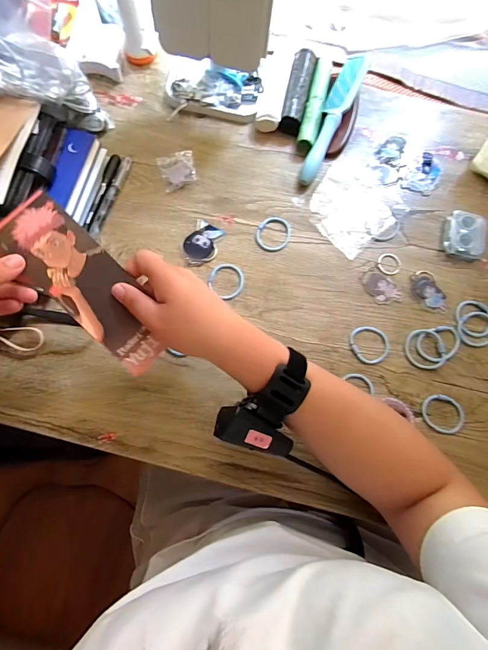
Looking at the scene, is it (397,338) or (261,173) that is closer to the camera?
(397,338)

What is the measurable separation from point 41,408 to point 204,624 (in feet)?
0.974

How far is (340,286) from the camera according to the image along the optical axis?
478 millimetres

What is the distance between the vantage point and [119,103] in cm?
53.2

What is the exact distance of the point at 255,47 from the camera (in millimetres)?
446

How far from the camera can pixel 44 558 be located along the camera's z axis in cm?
106.4

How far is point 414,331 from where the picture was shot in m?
0.462

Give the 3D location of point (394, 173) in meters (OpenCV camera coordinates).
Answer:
(0.213, -0.215, 0.518)

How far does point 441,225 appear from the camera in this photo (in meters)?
0.502

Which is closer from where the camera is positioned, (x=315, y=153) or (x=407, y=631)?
(x=407, y=631)

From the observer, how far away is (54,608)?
1.051 metres

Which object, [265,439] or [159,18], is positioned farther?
[159,18]

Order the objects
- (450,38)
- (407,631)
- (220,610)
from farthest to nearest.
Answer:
(450,38) > (220,610) > (407,631)

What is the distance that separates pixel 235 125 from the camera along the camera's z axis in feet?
1.740

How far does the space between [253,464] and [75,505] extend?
93.6 centimetres

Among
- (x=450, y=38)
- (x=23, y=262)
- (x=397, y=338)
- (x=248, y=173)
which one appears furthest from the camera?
(x=450, y=38)

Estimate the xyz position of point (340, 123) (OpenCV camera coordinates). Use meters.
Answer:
(0.137, -0.287, 0.519)

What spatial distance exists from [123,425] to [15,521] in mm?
920

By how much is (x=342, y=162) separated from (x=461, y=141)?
188mm

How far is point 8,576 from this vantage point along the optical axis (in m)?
1.027

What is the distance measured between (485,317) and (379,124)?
317 mm

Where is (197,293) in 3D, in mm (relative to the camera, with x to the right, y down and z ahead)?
(-40, -28, 321)

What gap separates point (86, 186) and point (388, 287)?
16.33 inches
